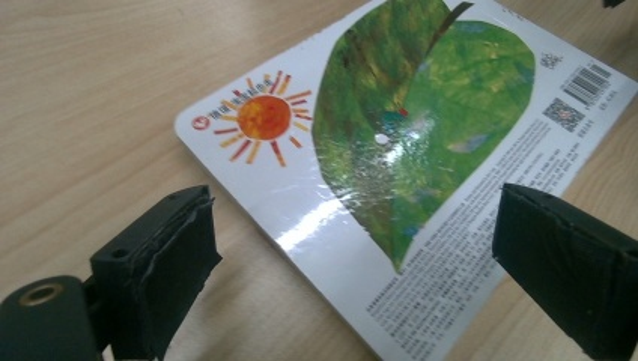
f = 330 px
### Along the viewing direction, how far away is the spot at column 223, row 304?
Maybe 10.9 centimeters.

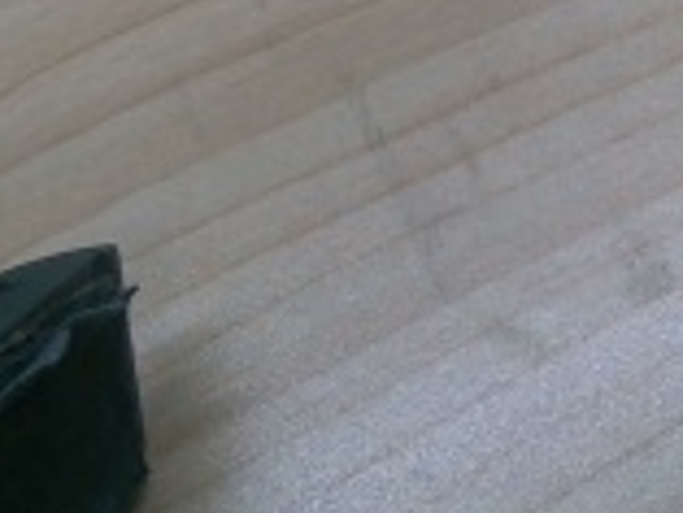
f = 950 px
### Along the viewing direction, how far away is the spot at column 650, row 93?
Maybe 11.1 centimeters.

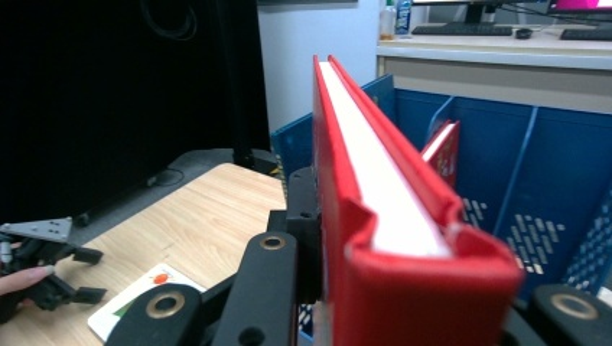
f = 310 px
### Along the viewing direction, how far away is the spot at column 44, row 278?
Maybe 42.9 centimeters.

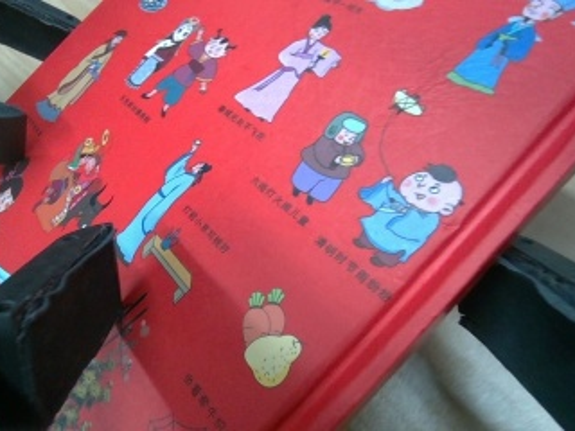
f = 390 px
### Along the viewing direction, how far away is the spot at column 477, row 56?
Maybe 8.8 centimeters.

